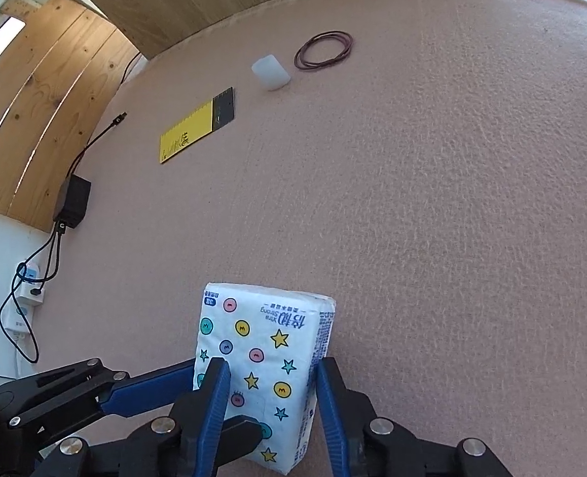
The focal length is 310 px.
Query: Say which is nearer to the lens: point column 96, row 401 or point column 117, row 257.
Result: Point column 96, row 401.
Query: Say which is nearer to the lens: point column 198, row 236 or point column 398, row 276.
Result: Point column 398, row 276.
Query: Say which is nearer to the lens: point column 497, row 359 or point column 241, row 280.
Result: Point column 497, row 359.
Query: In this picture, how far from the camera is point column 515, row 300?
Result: 11.4 cm.
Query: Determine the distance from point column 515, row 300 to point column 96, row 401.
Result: 20.3 cm.
